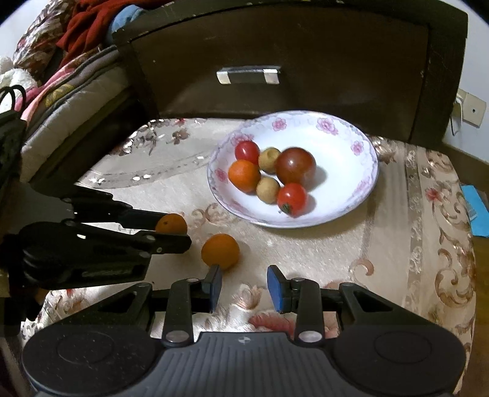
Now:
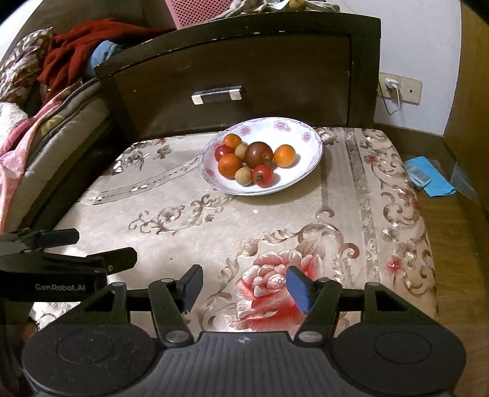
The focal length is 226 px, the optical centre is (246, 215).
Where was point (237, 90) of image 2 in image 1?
[275, 71]
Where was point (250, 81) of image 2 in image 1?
[294, 63]
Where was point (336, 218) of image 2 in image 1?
[375, 277]
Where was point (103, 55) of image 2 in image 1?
[125, 20]
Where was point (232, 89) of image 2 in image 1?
[267, 69]
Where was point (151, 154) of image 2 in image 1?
[165, 137]
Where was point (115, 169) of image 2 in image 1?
[125, 148]
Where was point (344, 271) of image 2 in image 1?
hidden
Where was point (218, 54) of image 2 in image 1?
[254, 24]
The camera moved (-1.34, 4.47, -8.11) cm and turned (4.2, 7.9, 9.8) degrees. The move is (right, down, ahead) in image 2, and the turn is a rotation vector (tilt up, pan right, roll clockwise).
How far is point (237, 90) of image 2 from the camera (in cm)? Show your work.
Match in image 1: (275, 71)
Lens distortion: too large to triangulate
Depth by eye ≈ 33.5 cm
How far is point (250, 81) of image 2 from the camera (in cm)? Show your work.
Match in image 1: (294, 63)
Lens distortion: too large to triangulate
Depth by eye ≈ 33.3 cm
